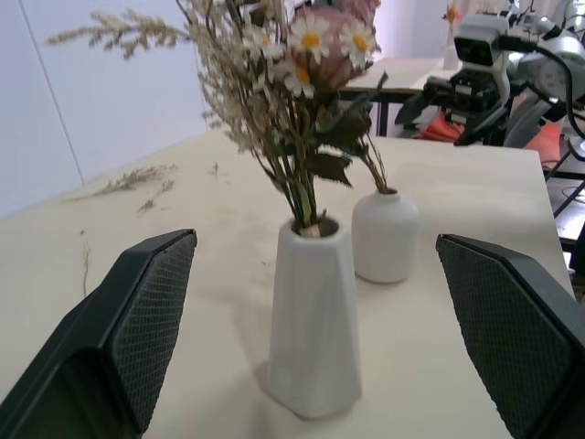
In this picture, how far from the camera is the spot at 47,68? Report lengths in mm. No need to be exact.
541

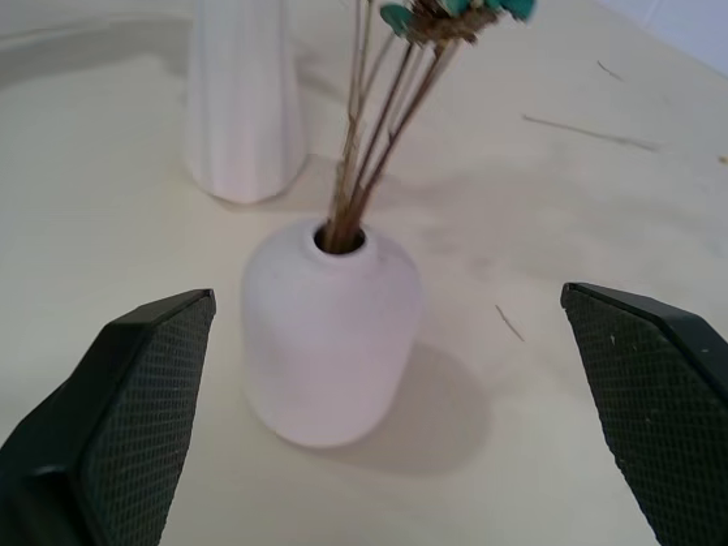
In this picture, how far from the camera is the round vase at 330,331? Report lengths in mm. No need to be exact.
177

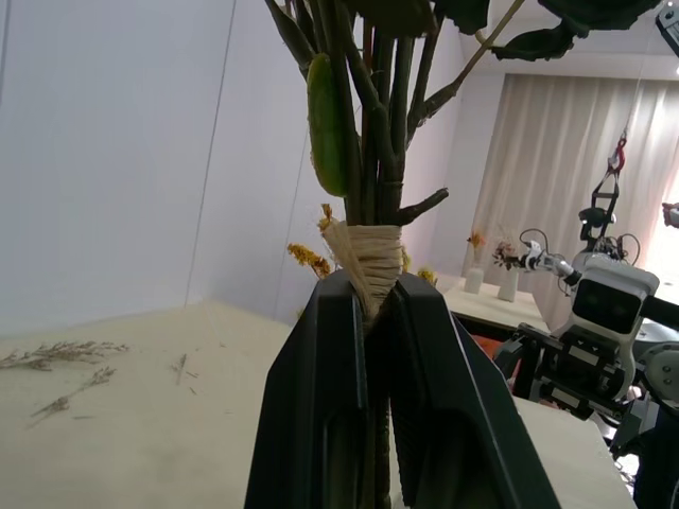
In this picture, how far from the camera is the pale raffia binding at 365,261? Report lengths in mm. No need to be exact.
83

